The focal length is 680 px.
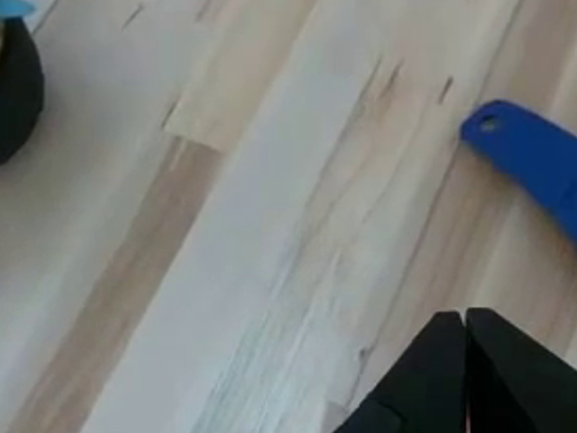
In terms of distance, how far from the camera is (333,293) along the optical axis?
29.9 cm

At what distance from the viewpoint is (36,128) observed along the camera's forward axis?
359 millimetres

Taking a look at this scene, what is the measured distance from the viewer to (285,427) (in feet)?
0.929

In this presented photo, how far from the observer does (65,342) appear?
1.036ft

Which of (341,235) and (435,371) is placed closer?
(435,371)

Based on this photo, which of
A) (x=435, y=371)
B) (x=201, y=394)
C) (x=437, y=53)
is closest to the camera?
(x=435, y=371)

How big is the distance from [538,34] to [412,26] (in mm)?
64

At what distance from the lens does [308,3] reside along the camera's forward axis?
357mm

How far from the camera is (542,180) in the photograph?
10.98 inches

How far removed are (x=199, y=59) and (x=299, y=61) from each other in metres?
0.052

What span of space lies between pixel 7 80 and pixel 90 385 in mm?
135

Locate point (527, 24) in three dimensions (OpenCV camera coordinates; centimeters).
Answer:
(12.1, -9.8, 32.9)

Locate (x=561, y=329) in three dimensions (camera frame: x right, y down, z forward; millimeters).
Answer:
(116, 48, 274)

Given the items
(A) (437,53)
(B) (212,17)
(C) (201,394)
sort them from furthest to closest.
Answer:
(B) (212,17) > (A) (437,53) > (C) (201,394)

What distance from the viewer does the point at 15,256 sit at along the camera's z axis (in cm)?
33.6

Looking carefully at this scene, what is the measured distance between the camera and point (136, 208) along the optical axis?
0.333m

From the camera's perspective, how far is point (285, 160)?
0.327m

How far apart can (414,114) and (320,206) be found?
0.211 feet

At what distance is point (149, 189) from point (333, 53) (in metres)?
0.112

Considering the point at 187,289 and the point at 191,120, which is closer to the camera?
the point at 187,289

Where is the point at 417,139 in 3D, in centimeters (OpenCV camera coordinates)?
(6.2, -3.7, 31.8)

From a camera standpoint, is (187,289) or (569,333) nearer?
(569,333)

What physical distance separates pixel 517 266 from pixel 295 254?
0.326 ft
